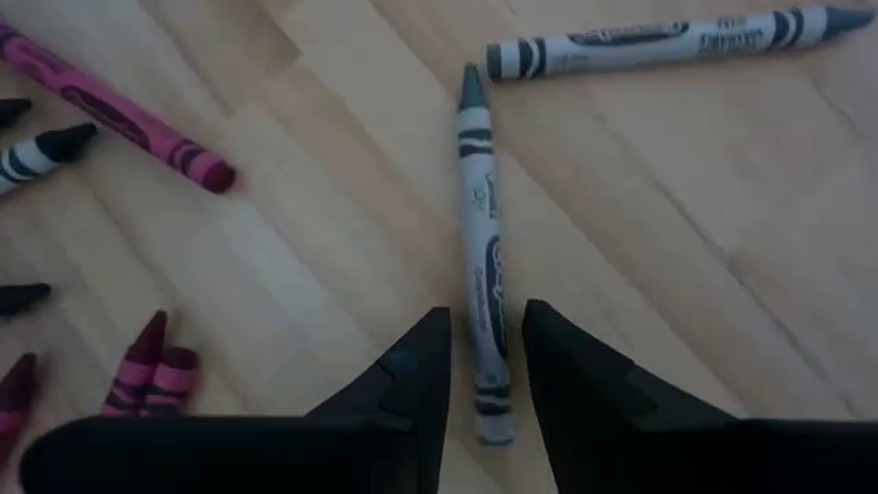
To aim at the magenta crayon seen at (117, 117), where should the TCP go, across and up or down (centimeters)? left 9.4, then up 4.7
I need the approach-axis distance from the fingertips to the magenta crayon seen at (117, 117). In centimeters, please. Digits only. 2.2
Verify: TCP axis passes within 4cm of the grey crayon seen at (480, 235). Yep
